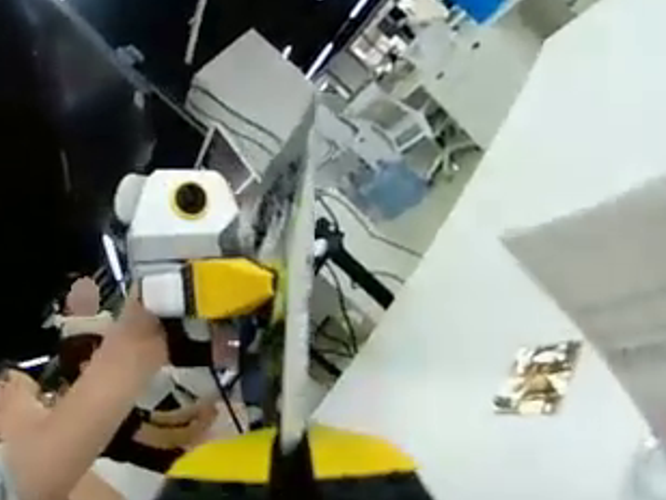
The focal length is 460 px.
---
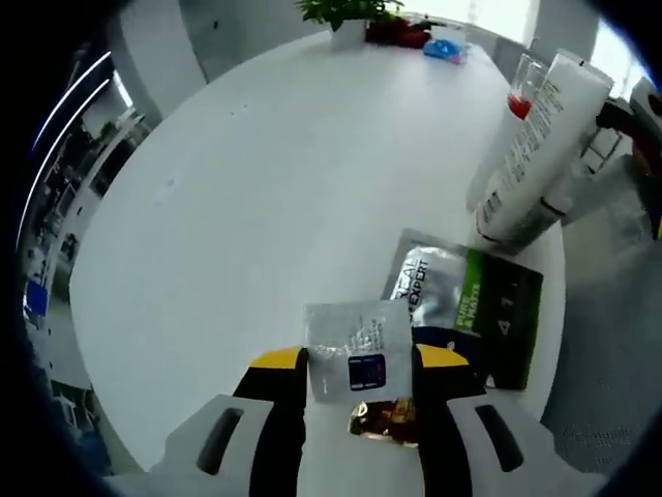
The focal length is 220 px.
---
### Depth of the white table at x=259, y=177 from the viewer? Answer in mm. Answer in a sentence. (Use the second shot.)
The depth is 244 mm.

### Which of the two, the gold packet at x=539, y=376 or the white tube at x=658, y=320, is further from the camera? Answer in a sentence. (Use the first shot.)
It's the gold packet.

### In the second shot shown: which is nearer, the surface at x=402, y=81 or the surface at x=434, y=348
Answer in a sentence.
The surface at x=434, y=348 is closest.

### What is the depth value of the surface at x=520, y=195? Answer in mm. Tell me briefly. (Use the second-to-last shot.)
Approximately 560 mm.

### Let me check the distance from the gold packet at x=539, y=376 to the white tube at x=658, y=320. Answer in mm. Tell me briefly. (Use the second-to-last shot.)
Roughly 253 mm in a straight line.

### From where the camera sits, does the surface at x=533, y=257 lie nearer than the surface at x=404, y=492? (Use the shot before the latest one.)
no

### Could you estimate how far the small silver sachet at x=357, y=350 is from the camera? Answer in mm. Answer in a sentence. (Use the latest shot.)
The camera is 123 mm from the small silver sachet at x=357, y=350.

